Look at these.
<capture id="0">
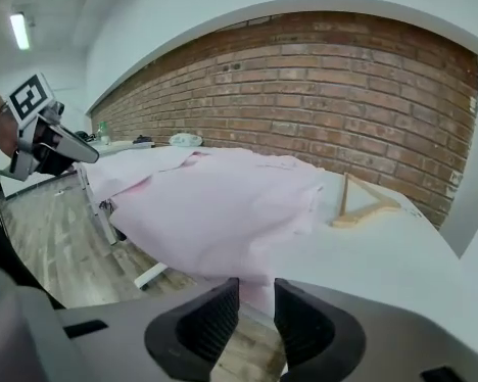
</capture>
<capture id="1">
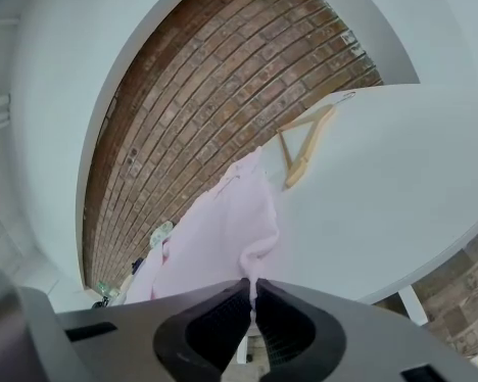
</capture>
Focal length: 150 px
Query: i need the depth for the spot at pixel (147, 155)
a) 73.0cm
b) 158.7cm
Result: a
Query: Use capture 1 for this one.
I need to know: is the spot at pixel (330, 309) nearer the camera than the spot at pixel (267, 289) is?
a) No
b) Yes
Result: b
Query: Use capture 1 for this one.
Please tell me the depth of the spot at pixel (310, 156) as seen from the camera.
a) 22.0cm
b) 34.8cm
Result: a
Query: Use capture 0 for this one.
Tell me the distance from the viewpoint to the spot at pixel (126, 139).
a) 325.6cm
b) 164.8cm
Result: b
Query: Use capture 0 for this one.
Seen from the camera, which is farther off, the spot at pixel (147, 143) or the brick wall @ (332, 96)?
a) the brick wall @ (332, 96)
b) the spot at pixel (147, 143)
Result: b
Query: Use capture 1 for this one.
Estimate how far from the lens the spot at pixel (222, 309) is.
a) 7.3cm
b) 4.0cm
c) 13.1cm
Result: a
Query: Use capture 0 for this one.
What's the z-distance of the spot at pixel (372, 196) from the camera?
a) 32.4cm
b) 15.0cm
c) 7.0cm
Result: a
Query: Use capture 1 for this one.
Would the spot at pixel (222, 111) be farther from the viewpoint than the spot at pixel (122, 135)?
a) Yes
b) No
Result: b
